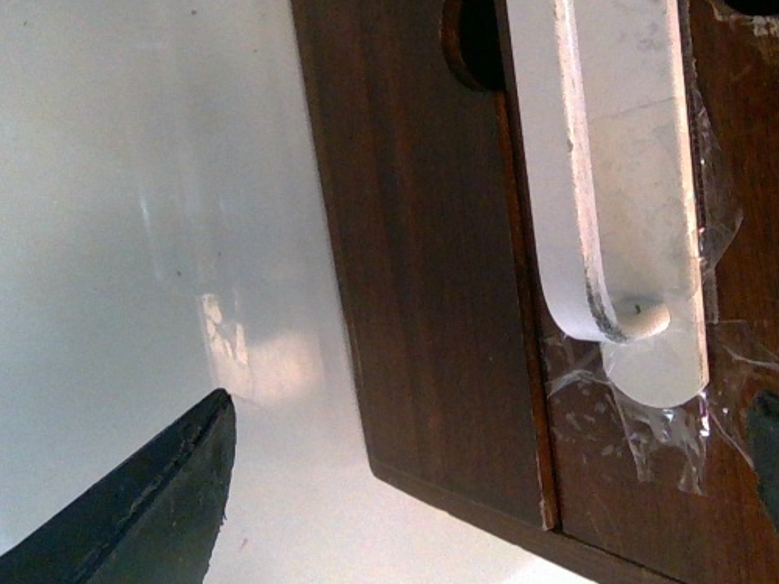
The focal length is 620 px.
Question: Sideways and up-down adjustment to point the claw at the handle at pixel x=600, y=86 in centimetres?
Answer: 2.9 cm to the right and 3.6 cm up

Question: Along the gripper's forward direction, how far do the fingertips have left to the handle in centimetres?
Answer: 6.8 cm

